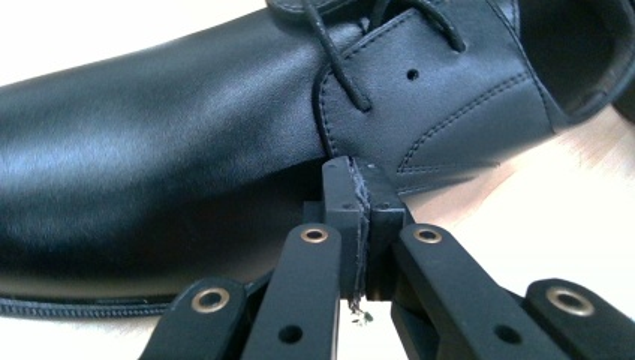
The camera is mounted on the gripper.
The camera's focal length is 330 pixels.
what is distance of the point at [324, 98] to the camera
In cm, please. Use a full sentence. The distance between the lens and the point at [324, 98] is 11.1 centimetres.
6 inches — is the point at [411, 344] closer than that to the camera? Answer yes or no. yes
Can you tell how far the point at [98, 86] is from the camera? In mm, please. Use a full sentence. The point at [98, 86] has a depth from the camera of 102 millimetres.
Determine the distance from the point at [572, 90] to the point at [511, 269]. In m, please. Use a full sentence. Taking depth into account, the point at [572, 90] and the point at [511, 269] are 0.102 metres apart.
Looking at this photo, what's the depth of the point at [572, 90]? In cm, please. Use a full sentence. The point at [572, 90] sits 15.8 centimetres from the camera.
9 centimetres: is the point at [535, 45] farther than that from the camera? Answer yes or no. yes
